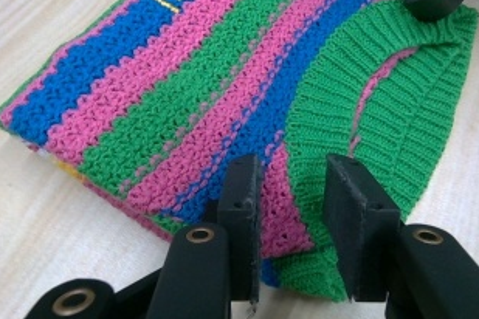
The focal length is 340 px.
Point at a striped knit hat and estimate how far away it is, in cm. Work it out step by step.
Pixel: (282, 67)
Edges: (94, 25), (430, 173)
Size in pixels = √((430 − 94)² + (173 − 25)²) = 367 px
Physical size ≈ 11.8 cm
Distance from the camera = focal length × physical size / size in pixels = 340 × 11.8 / 367 = 10.9 cm
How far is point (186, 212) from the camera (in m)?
0.092
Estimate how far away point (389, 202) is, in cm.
7.1
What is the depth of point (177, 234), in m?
0.068
